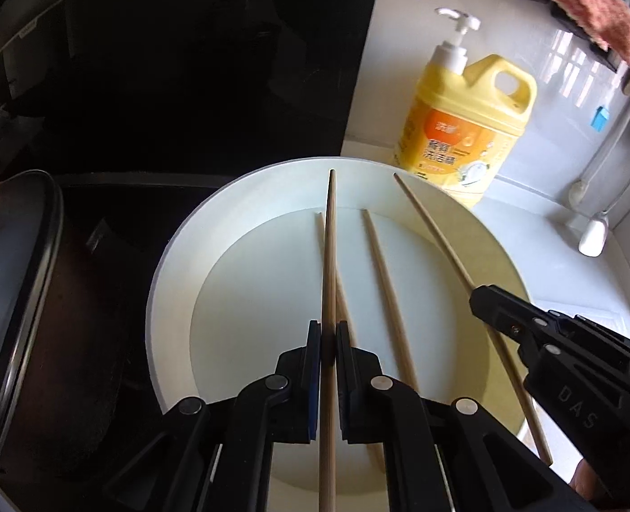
(1) Depth order question: does the point at 225,180 come after the white bowl seen at 170,274 going away from the camera?
Solution: yes
(2) Depth order question: does the point at 503,257 come after the point at 373,105 going away from the camera?
Solution: no
(3) Give me the range from the camera to the point at 438,325. Report lengths in centimetres. Round it. Leave out the unit.
Solution: 22
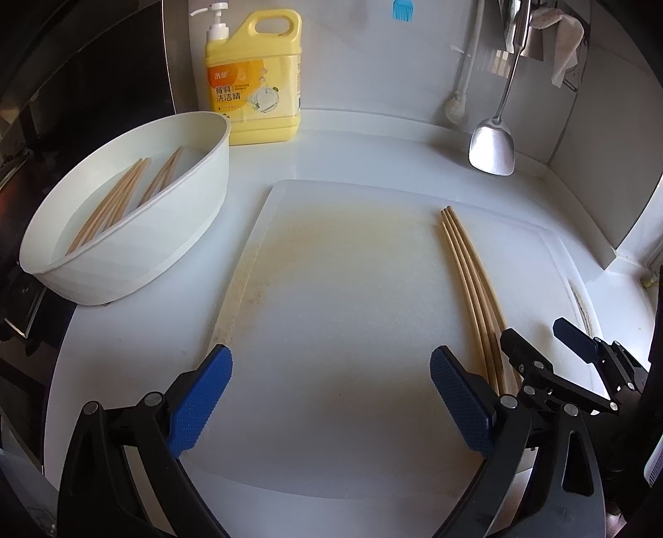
(4) Depth order question: does the cutting board seen at 352,331 come after the point at 497,99 going away from the camera?
Solution: no
(5) Depth order question: does the point at 515,118 come after the point at 423,260 going away from the camera?
Solution: yes
(6) Give me the range from the camera to the point at 429,331. Report lengths in centimetres. Round it. Leave out the unit.
Solution: 16
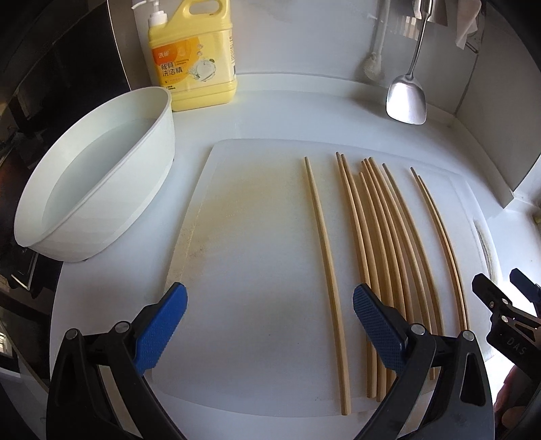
(7) Depth order question: does the white cutting board seen at 243,237 come after the point at 349,110 going away from the camera?
Solution: no
(8) Depth order question: does the point at 102,247 come after the point at 249,343 going away from the camera?
Solution: yes
(9) Give me the range from the camera to the point at 292,289. Report lengths in centimetres. Round it. Leave out the unit.
Solution: 15
